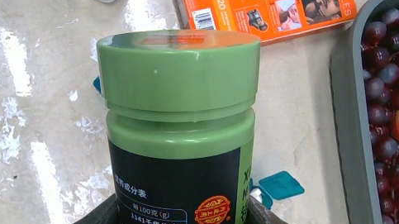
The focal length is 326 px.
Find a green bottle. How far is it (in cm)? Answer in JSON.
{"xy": [179, 182], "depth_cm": 9.5}
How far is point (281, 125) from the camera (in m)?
0.342
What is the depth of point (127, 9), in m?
0.310
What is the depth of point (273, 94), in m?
0.340
